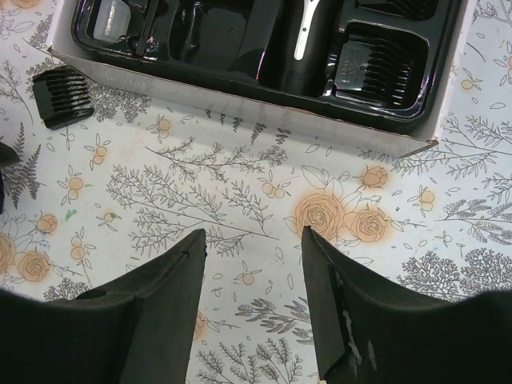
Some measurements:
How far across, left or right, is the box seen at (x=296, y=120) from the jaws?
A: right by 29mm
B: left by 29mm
A
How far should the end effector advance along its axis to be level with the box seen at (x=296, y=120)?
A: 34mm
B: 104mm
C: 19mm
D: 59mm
B
